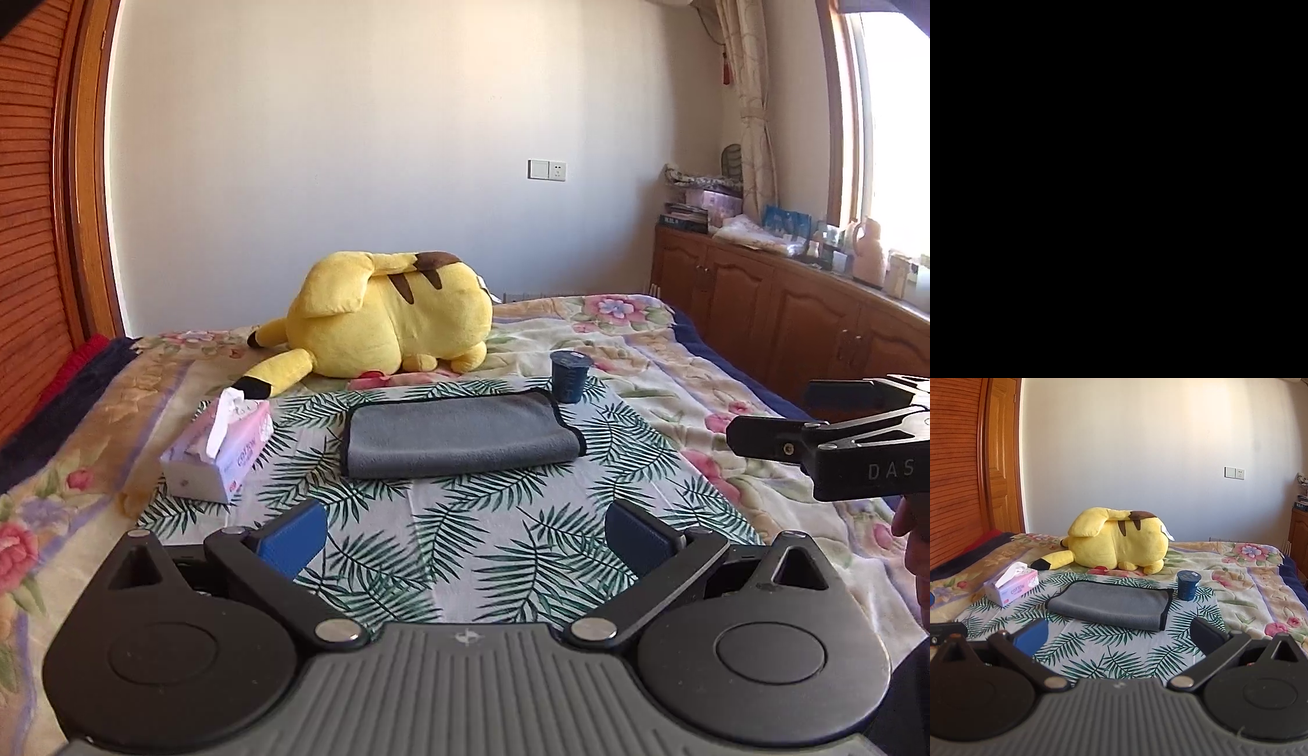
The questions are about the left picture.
From the image, estimate how long the dark blue cup seen at x=570, y=374 really is. Use mm.
Answer:
About 81 mm.
Determine the physical width of the dark blue cup seen at x=570, y=374. Use mm.
Answer:
About 56 mm.
Tell me how far into the scene the dark blue cup seen at x=570, y=374 sits, measured from the camera. Use mm.
Answer:
About 636 mm.
